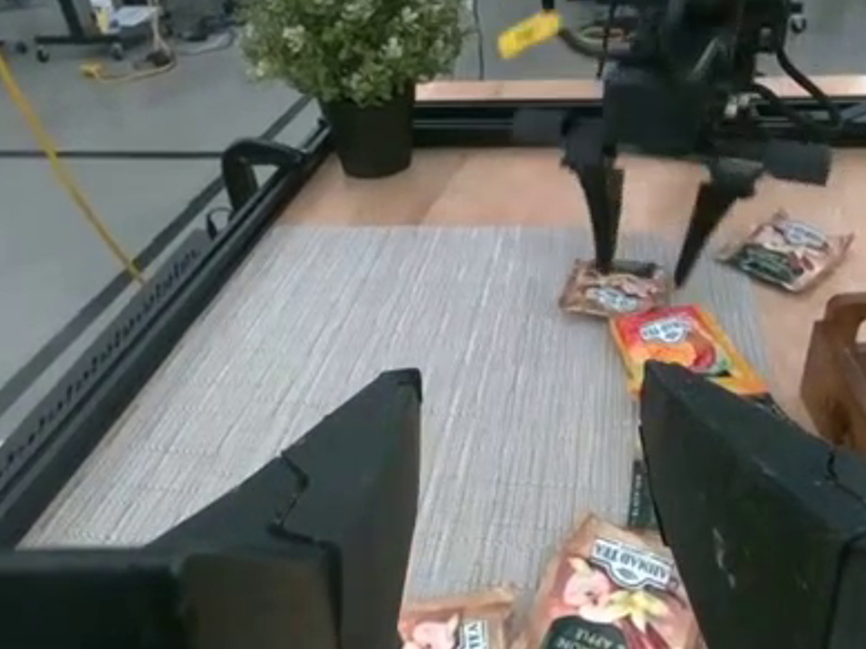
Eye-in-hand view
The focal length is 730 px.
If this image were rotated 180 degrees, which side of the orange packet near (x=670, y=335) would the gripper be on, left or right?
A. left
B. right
B
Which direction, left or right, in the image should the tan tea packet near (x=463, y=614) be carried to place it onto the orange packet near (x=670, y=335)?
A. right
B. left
A
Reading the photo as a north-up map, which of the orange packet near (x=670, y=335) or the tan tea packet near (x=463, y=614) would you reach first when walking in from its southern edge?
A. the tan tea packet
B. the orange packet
A
